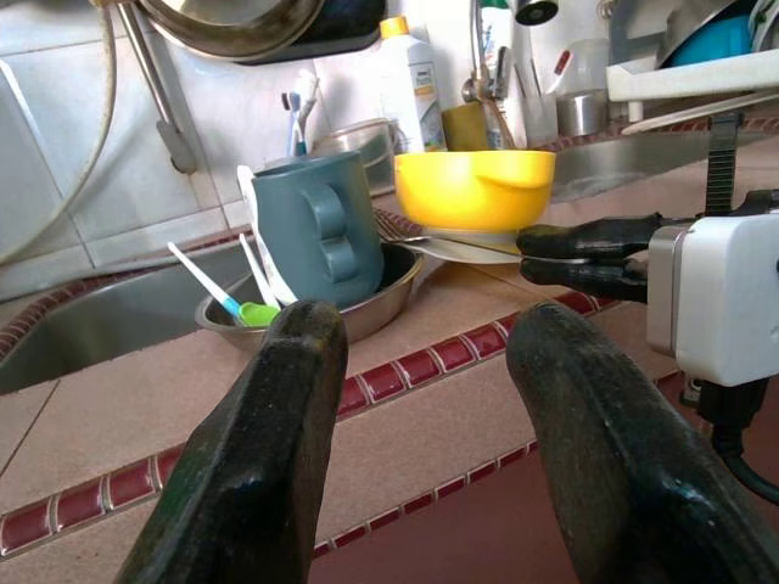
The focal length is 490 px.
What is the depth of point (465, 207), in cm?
29.0
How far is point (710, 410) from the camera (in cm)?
17.1
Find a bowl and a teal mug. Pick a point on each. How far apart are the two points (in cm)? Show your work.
Bowl: at (491, 191), depth ≈ 28.0 cm
Teal mug: at (318, 228), depth ≈ 25.9 cm
Offset in the image plane ≈ 9.8 cm
Depth offset = 28.0 − 25.9 = 2.1 cm
Total distance = √(offset in the image plane² + depth offset²) = √(9.8² + 2.1²) = 10.0 cm
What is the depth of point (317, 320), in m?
0.092
